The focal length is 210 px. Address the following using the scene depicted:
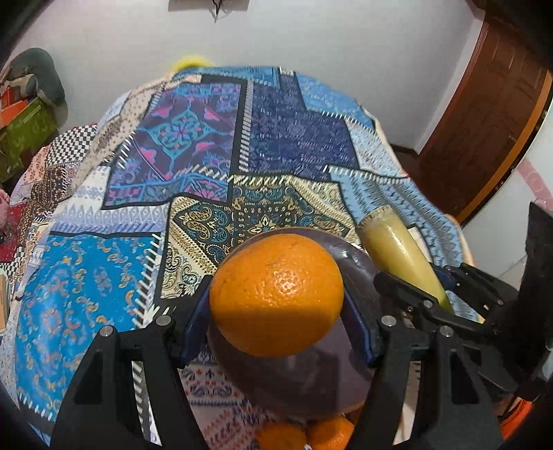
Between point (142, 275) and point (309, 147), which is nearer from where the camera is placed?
point (142, 275)

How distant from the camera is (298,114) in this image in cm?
36.9

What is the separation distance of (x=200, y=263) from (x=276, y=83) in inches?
16.86

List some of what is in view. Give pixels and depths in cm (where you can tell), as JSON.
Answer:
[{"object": "patchwork bedspread", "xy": [103, 277], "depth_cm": 16.4}, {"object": "purple plate", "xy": [359, 262]}, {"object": "small oranges", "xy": [330, 434]}]

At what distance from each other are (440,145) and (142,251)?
2.256 metres

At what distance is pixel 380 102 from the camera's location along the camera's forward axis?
1.325 meters

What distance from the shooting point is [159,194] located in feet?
0.807

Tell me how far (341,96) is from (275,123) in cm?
25.7

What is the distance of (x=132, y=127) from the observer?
11.75 inches

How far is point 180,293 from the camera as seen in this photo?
16.9 centimetres

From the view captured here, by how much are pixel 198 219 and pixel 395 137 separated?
6.746 ft

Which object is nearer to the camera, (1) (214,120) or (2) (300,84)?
(1) (214,120)

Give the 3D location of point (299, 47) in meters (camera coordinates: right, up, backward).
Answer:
(0.122, 0.997, -0.904)

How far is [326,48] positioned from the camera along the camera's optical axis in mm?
928

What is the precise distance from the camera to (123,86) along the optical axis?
75.9cm

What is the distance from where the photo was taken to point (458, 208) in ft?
4.441

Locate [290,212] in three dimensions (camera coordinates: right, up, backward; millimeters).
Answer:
(16, 14, -263)
